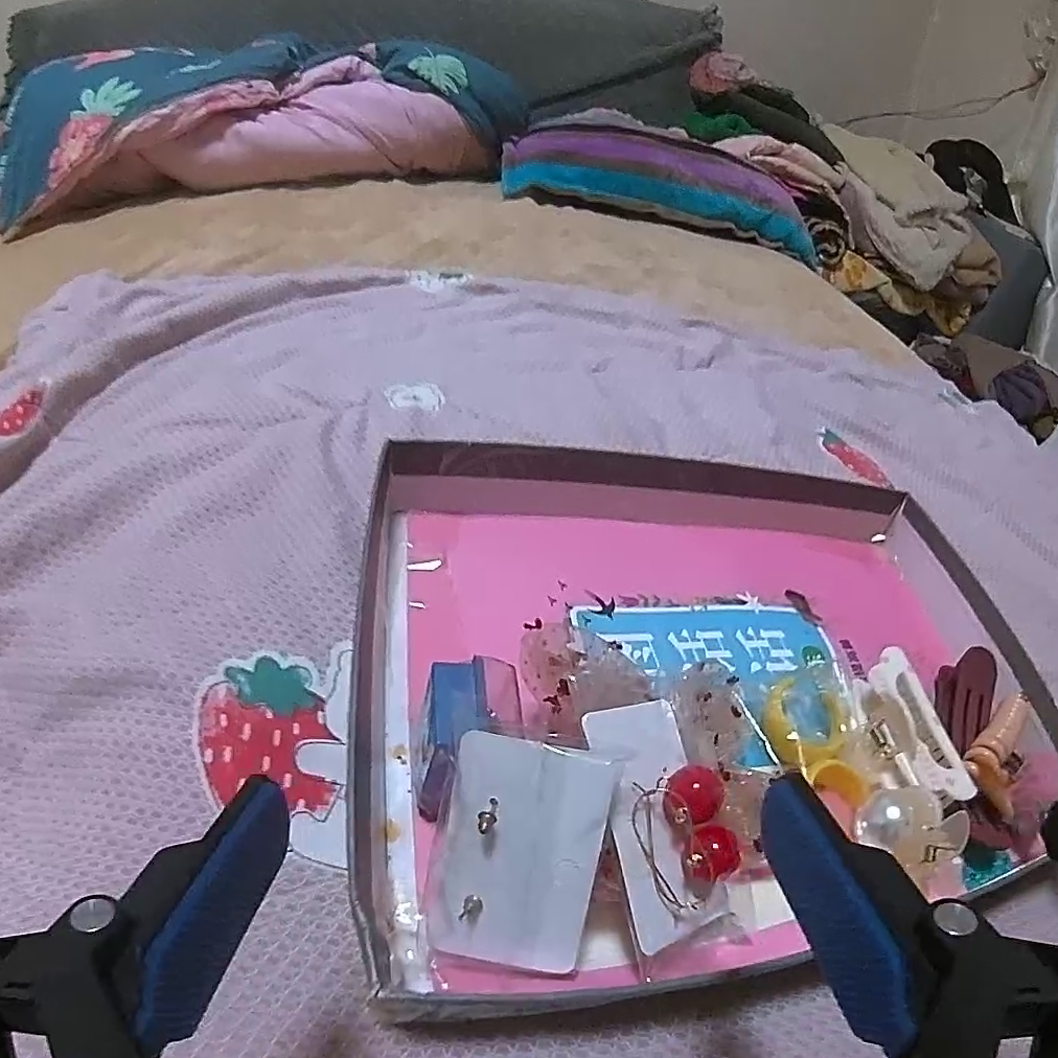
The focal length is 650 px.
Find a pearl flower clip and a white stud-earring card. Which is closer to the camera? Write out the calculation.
Pearl flower clip: pixel (904, 818), depth ≈ 18.2 cm
White stud-earring card: pixel (528, 849), depth ≈ 15.8 cm
Comparison: 15.8 < 18.2
Answer: white stud-earring card
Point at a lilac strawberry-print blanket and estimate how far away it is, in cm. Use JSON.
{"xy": [105, 535], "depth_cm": 24.1}
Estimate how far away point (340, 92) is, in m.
0.837
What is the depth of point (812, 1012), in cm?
16.2
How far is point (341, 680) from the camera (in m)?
0.228
